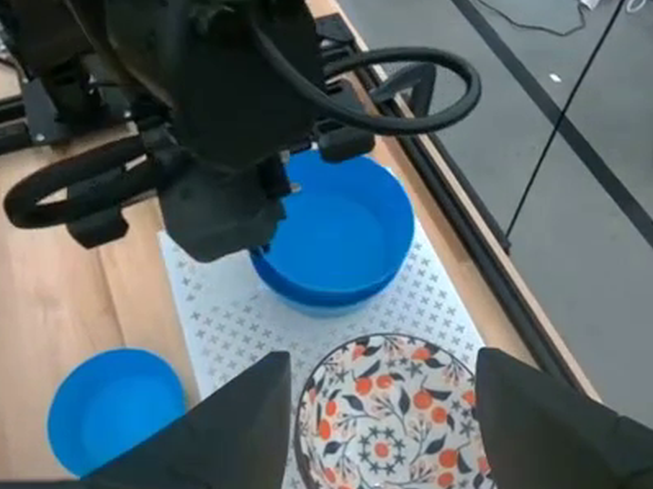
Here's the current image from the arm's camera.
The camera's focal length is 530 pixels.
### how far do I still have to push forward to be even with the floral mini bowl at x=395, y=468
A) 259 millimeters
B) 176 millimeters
B) 176 millimeters

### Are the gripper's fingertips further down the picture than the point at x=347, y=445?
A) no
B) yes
A) no

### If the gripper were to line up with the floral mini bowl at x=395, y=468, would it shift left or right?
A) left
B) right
B) right

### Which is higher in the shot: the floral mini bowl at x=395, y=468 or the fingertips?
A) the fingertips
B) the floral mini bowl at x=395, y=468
A) the fingertips

